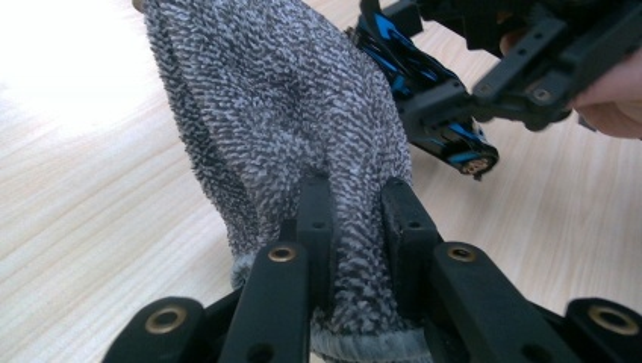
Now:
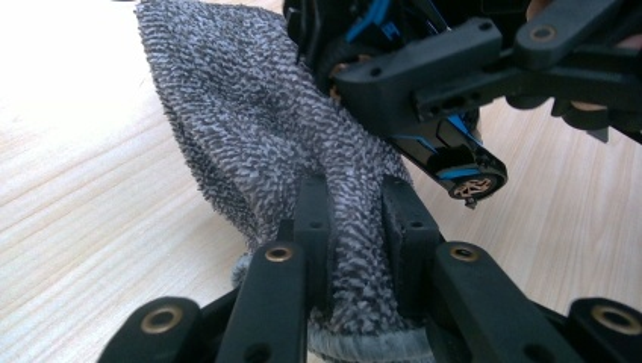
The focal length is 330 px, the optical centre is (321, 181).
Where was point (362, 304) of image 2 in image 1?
moved
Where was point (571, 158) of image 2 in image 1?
[564, 144]
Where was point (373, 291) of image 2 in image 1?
moved
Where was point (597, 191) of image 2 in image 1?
[587, 173]
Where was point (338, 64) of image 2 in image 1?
moved
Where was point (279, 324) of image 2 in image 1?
on the gripper
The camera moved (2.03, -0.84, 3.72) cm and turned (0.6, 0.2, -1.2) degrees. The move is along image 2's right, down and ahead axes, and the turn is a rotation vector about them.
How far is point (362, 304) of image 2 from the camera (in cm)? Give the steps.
In image 1: it moved, so can't triangulate
Estimated depth ≈ 7.9 cm
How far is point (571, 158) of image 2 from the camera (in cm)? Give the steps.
In image 1: (564, 144)
Lens distortion: small
With the camera's turn undone = (564, 144) rotated by (-0.6, -0.2, 1.2) degrees = (563, 153)
Shift in x = 563 - 571 = -8 px, too small to triangulate
Estimated depth ≈ 30.8 cm
